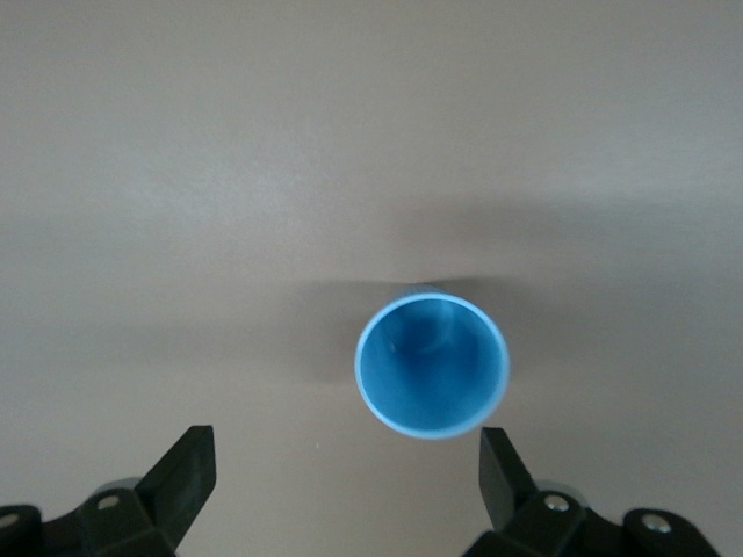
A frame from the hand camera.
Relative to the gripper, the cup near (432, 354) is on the right.
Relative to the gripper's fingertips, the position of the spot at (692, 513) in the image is lower.
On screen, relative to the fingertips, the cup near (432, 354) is higher.
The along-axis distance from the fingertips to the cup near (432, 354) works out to 188 millimeters.
